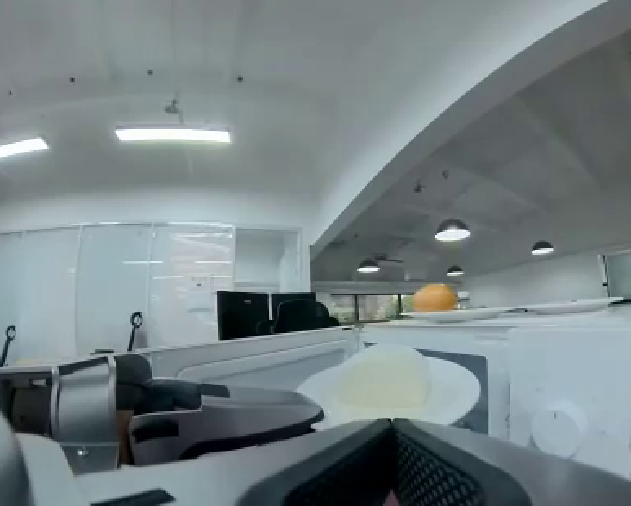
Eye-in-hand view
How far back from the lens is the spot at pixel (437, 80)? [cm] Answer: about 130 centimeters
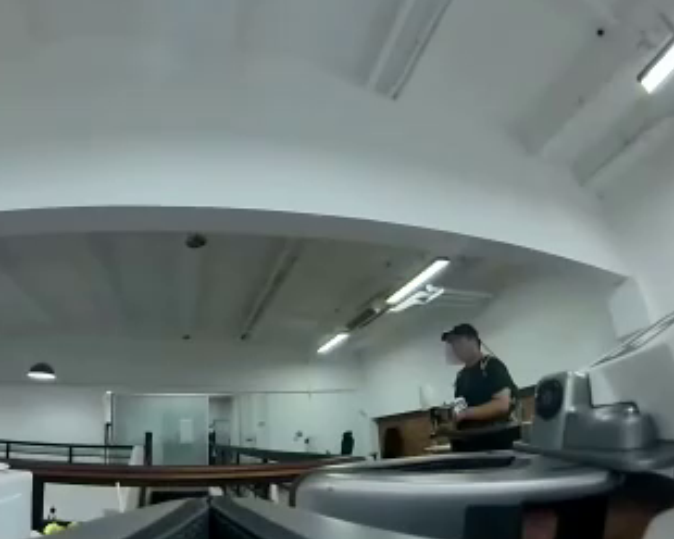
How far back from the lens is the spot at pixel (68, 340)? [cm] Answer: about 406 centimeters
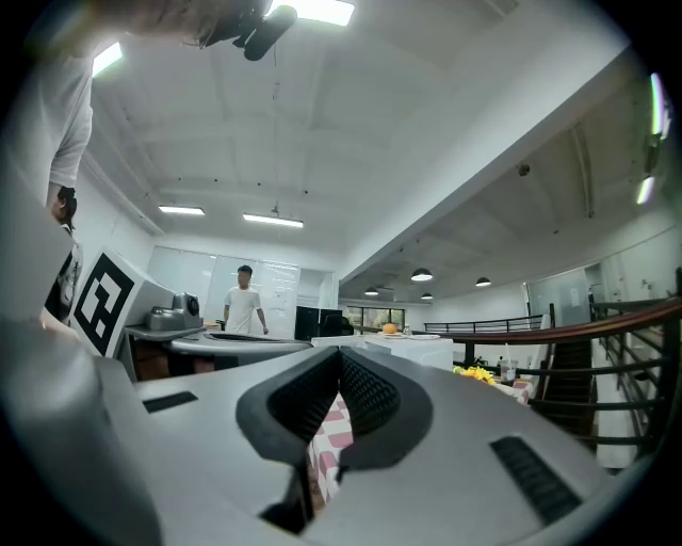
How far back from the lens is the spot at pixel (470, 266)? [cm] Answer: about 470 centimeters
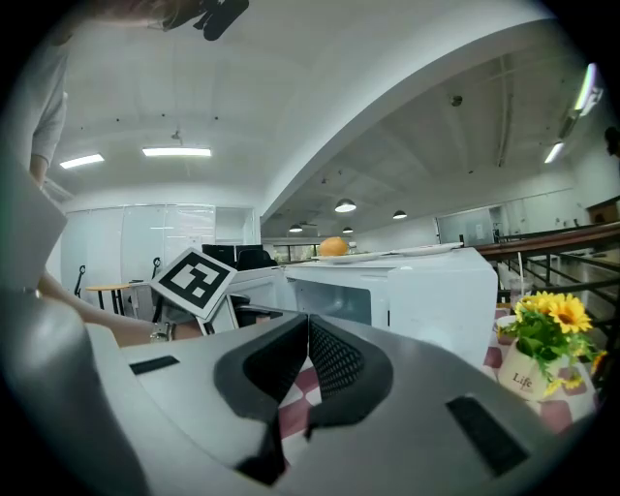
How far back from the lens is the spot at pixel (275, 130)? [cm] Answer: about 248 centimeters
